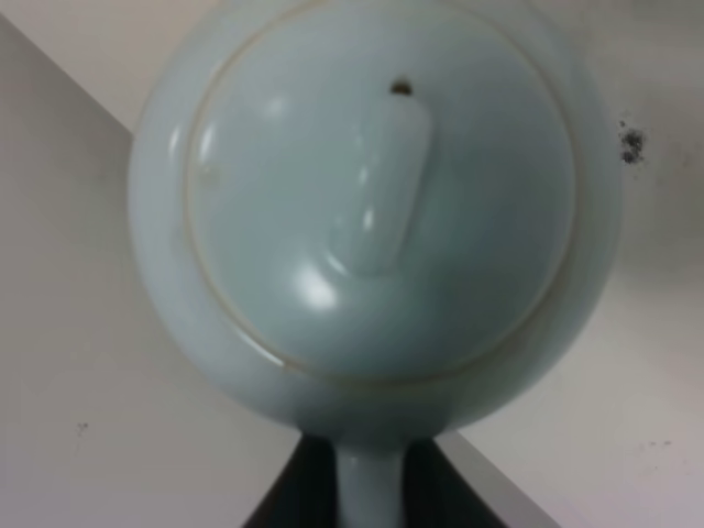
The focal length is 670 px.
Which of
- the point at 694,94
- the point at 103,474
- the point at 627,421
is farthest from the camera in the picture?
the point at 103,474

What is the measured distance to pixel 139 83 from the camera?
31.0 cm

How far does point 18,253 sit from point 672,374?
0.309 m

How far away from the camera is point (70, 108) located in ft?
1.239

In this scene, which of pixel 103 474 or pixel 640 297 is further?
pixel 103 474

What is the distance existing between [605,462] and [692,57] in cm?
19.1

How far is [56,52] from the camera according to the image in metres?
0.344

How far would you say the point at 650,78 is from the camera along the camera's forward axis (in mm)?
154

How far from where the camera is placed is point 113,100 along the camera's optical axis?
339mm

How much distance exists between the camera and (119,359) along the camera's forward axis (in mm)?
338

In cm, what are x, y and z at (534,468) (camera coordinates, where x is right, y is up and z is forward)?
(8.9, -9.9, 32.5)

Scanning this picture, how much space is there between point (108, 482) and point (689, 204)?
0.265 meters

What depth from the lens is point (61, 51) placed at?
0.339 metres

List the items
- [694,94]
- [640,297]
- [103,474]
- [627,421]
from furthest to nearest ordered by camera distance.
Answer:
[103,474], [627,421], [640,297], [694,94]

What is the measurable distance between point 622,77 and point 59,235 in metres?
0.299

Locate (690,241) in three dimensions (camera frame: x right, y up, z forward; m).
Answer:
(0.090, 0.006, 0.179)

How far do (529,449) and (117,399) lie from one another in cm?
19.9

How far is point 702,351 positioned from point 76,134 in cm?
32.6

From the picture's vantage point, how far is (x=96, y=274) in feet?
1.177

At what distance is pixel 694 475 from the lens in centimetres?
25.0

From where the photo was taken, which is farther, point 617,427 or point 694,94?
point 617,427

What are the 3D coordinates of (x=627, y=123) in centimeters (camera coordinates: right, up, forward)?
(6.8, 3.4, 16.6)

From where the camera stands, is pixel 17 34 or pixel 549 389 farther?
pixel 17 34
